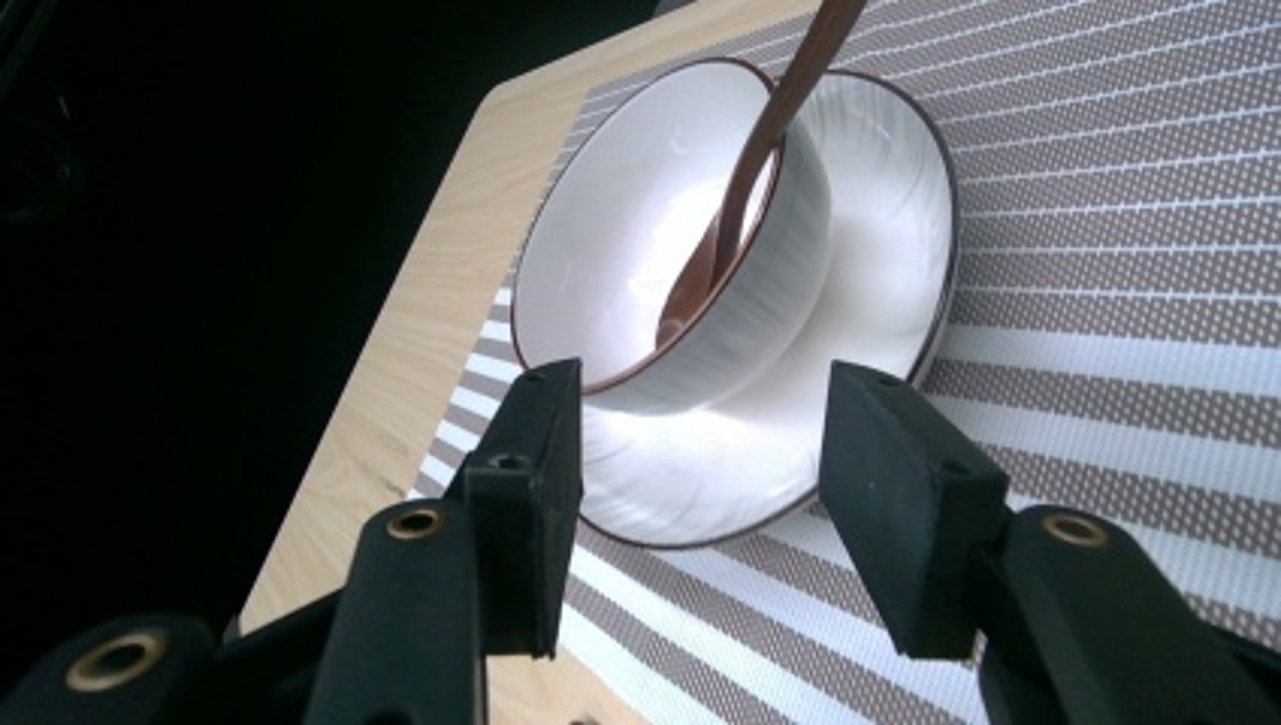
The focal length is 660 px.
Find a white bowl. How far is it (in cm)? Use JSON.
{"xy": [632, 200], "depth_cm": 24.8}
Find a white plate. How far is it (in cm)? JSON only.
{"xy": [696, 475], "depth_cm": 23.4}
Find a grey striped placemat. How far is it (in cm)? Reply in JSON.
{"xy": [1101, 104], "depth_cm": 19.1}
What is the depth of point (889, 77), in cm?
25.4
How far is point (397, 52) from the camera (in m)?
1.091
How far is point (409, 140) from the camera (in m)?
1.130
